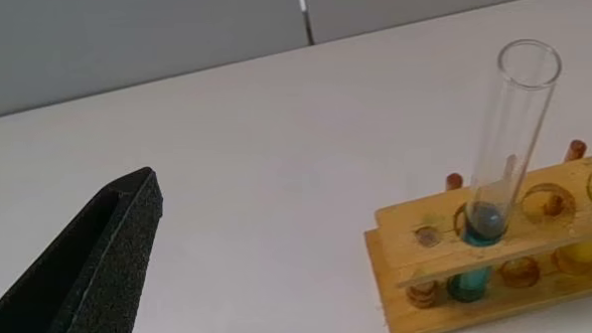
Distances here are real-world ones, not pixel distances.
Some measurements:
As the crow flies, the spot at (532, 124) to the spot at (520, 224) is 7.8cm.
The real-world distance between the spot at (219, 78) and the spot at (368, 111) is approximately 10.8cm.
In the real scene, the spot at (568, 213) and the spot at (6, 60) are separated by 34.9cm, point to point.
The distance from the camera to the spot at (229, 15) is 43.0cm.
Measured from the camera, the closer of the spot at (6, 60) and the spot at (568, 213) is the spot at (568, 213).
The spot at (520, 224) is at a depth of 26.7cm.
